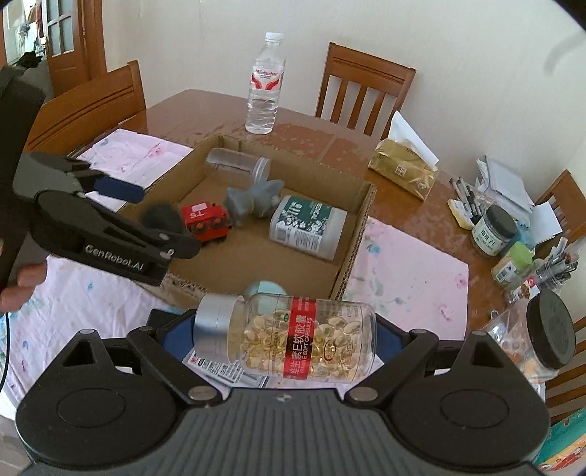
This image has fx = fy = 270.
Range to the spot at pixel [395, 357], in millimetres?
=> 72 mm
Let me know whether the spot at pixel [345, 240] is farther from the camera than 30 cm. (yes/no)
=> yes
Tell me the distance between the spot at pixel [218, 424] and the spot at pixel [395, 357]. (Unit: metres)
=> 0.053 m
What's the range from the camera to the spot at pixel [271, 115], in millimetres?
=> 517 mm
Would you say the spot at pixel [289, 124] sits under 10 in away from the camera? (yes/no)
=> no
